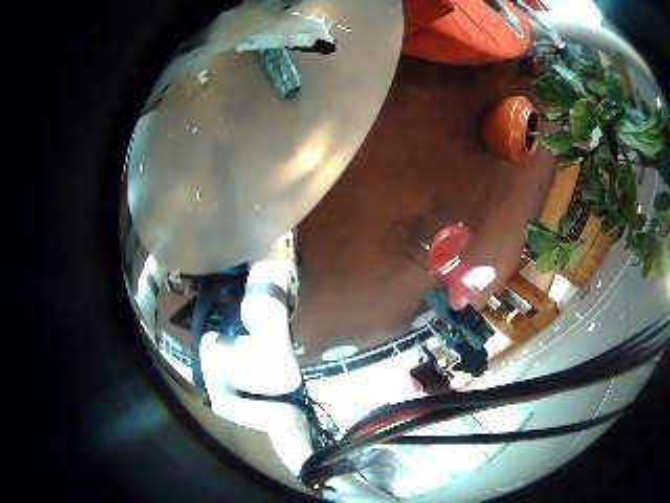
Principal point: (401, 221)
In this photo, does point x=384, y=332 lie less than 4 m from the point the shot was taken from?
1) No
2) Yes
2
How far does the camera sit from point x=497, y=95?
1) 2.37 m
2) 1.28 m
2
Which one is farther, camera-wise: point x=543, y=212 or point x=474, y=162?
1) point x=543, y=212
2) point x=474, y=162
1
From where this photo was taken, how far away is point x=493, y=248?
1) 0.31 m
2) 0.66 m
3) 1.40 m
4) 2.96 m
4
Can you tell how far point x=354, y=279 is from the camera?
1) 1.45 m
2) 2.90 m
1
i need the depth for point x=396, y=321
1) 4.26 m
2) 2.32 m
2
